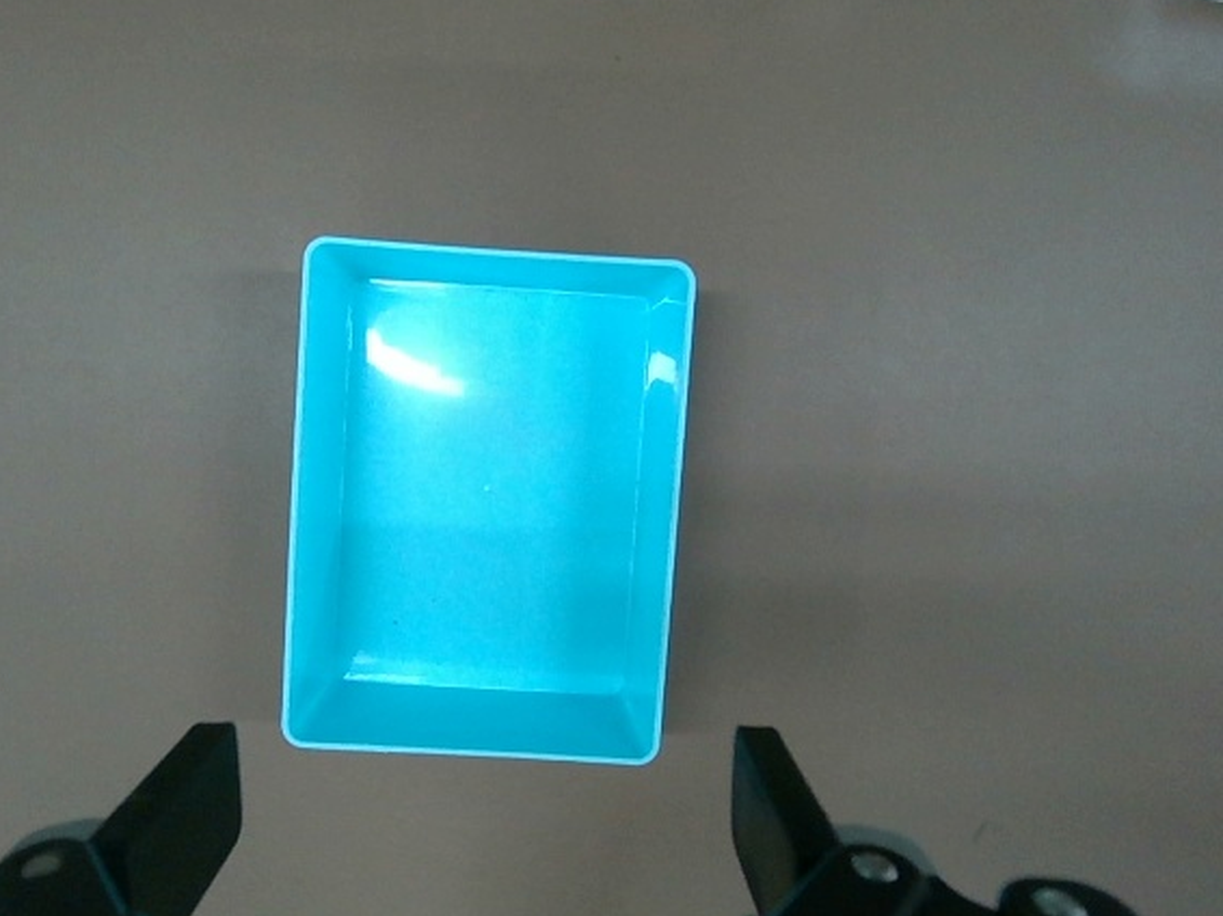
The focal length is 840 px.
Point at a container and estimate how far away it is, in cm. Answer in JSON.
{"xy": [491, 396], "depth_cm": 61.8}
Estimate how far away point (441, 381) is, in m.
0.616
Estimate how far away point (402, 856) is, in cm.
63.7
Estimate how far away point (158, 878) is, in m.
0.122
